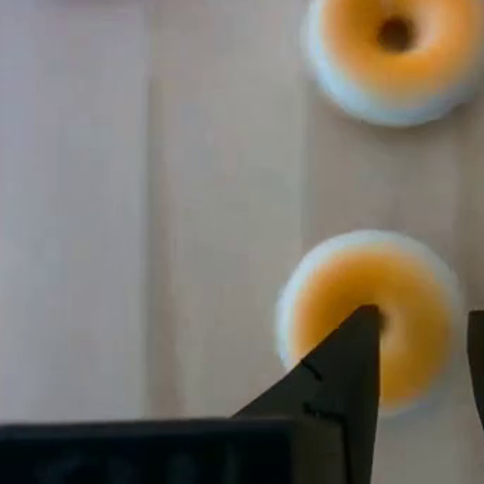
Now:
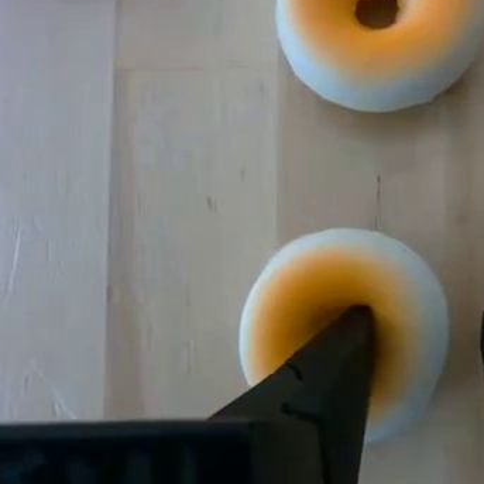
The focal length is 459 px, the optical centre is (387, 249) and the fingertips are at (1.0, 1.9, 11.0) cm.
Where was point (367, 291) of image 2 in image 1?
[394, 285]
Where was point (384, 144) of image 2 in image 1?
[400, 153]
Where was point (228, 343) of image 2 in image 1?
[264, 340]
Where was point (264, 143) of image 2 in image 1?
[291, 150]
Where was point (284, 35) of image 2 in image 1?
[316, 57]
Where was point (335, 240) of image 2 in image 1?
[362, 241]
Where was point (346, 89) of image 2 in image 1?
[370, 107]
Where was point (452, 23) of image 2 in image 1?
[464, 53]
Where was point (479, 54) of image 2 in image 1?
[483, 74]
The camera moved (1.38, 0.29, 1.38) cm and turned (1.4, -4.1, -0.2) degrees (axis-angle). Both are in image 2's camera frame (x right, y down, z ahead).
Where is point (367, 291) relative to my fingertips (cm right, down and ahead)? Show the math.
In image 1: (394, 285)
Lens distortion: small
Corrected for the turn = (394, 285) rotated by (-1.4, 4.1, 0.2) degrees = (427, 297)
Parallax in x = 427 − 367 = 60 px
Pixels from centre = 427 − 387 = 40 px
Depth = (focal length × move right − pixels from centre × move ahead) / parallax = (459 × 1.38 − 40 × 1.38) / 60 = (633.42 − 55.2) / 60 = 578.22 / 60 = 9.6 cm
Right of the camera = (x − centre x) × depth / focal length = (367 − 387) × 9.6 / 459 = -0.4 cm
Down from the camera = (y − centre y) × depth / focal length = (291 − 249) × 9.6 / 459 = 0.9 cm
Offset = (right, down, depth) − fingertips = (-0.4, 0.9, 9.6) − (1.0, 1.9, 11.0) = (-1.4, -1.0, -1.4) cm
Between the fingers? maybe
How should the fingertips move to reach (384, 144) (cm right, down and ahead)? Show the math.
In image 1: (400, 153)
Lens distortion: small
Corrected for the turn = (400, 153) rotated by (-1.4, 4.1, 0.2) degrees = (433, 164)
Parallax in x = 433 − 384 = 49 px
Pixels from centre = 433 − 387 = 46 px
Depth = (focal length × move right − pixels from centre × move ahead) / parallax = (459 × 1.38 − 46 × 1.38) / 49 = (633.42 − 63.48) / 49 = 569.94 / 49 = 11.6 cm
Right of the camera = (x − centre x) × depth / focal length = (384 − 387) × 11.6 / 459 = -0.1 cm
Down from the camera = (y − centre y) × depth / focal length = (144 − 249) × 11.6 / 459 = -2.7 cm
Offset = (right, down, depth) − fingertips = (-0.1, -2.7, 11.6) − (1.0, 1.9, 11.0) = (-1.1, -4.6, 0.6) cm
Between the fingers? no
